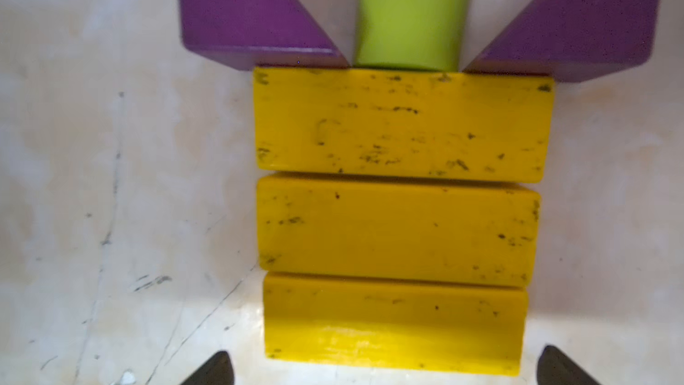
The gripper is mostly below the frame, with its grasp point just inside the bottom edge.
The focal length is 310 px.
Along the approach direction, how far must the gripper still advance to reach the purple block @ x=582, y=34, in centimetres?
2.2 cm
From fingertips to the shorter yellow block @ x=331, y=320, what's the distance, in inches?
0.8 in
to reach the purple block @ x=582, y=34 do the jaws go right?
yes
